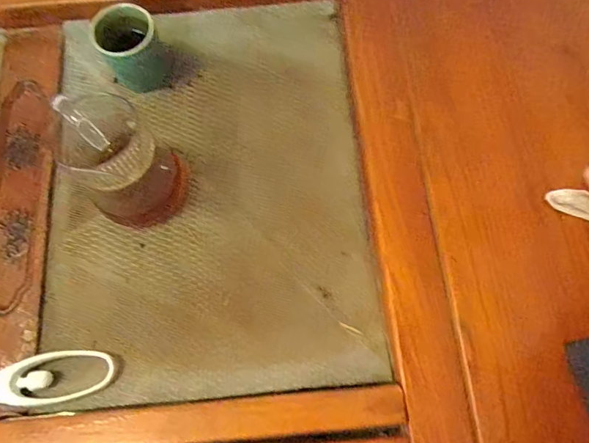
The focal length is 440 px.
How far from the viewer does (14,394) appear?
14.25 inches

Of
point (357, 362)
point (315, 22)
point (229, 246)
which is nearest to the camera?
point (357, 362)

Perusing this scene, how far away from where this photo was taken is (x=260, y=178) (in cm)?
43.6

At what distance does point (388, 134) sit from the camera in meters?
0.408

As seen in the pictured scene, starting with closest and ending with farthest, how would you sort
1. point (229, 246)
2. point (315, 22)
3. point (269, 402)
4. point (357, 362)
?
point (269, 402), point (357, 362), point (229, 246), point (315, 22)

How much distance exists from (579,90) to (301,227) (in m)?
0.297

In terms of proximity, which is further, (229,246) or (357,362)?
(229,246)

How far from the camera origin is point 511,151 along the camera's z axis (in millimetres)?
400

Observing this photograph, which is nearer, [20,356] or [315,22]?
[20,356]

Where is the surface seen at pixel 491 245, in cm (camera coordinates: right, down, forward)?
(16.8, 2.0, 37.4)

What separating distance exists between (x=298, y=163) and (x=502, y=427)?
285mm

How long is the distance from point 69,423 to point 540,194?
0.433m

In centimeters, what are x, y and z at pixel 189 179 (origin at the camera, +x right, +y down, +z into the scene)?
(-10.3, -4.1, 43.0)

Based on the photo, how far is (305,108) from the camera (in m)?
0.465

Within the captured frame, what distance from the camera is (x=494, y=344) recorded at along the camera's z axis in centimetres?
34.8

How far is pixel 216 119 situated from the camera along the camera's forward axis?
0.459m

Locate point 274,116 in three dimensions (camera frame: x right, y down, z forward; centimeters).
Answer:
(-2.1, -11.0, 46.0)

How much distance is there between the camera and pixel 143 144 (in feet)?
1.150

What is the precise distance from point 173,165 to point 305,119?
14.2 centimetres

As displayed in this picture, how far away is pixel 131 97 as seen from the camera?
18.47 inches

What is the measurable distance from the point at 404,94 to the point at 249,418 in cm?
31.6

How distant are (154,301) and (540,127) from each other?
0.390 metres

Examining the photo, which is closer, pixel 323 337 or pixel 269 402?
pixel 269 402
